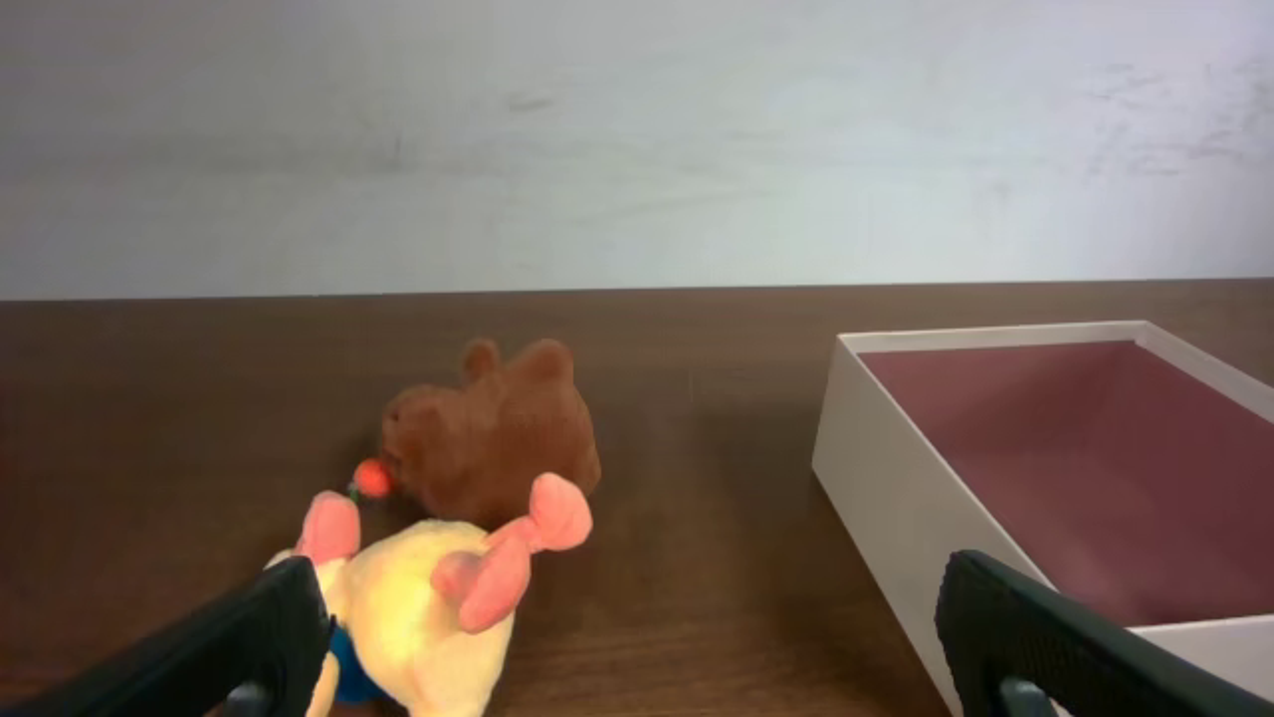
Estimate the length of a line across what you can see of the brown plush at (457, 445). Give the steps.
Physical span: about 10.9 cm
Edge pixels: (388, 472), (579, 398)
Span in the image = sqrt((579 - 388)^2 + (472 - 398)^2) = 205 px
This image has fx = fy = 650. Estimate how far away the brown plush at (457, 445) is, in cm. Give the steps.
Depth = focal length * physical span / span in the image = 650 * 10.9 / 205 = 34.6 cm
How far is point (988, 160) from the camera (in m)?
0.604
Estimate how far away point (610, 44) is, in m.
0.525
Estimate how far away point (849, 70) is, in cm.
55.3
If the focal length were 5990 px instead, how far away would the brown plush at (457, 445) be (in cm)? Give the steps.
Depth = focal length * physical span / span in the image = 5990 * 10.9 / 205 = 318.5 cm
